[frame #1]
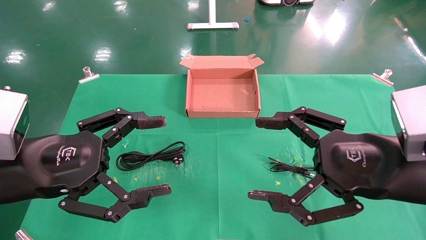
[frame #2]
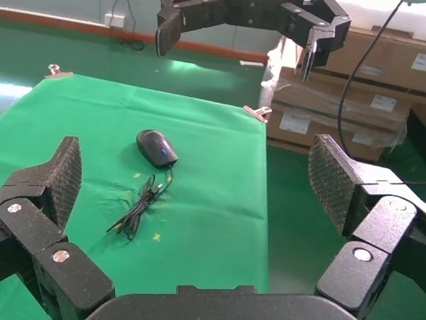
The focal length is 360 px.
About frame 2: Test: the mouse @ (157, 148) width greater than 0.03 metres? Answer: yes
